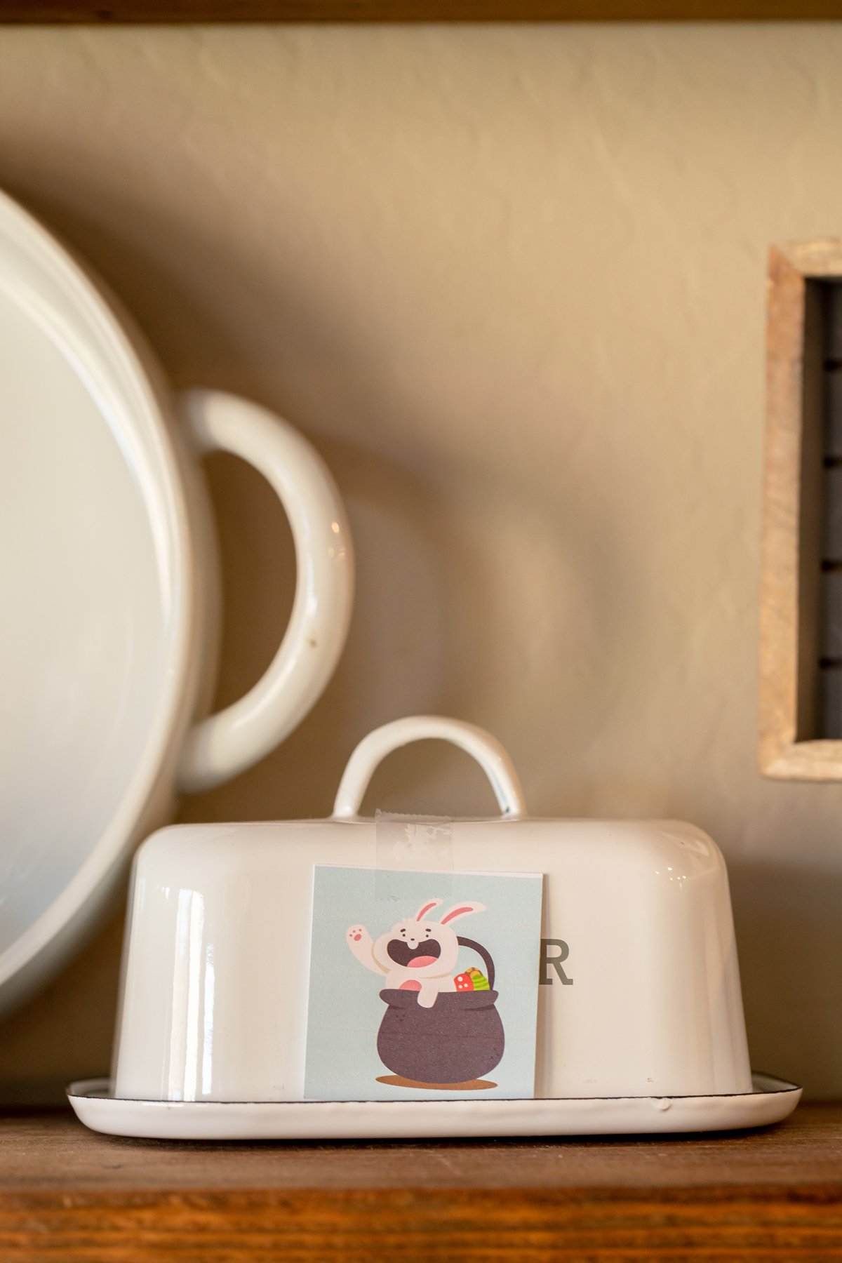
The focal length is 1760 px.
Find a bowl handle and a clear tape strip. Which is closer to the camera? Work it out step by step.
Bowl handle: pixel (311, 599), depth ~ 56.0 cm
Clear tape strip: pixel (412, 849), depth ~ 50.8 cm
Compare the depths: 50.8 < 56.0
Closer to the camera: clear tape strip
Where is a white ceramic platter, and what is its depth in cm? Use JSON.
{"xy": [431, 1116], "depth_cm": 48.8}
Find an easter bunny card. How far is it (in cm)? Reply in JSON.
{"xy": [423, 984], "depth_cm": 49.8}
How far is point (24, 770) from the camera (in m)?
0.593
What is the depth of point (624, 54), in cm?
63.2
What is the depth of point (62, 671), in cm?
59.7
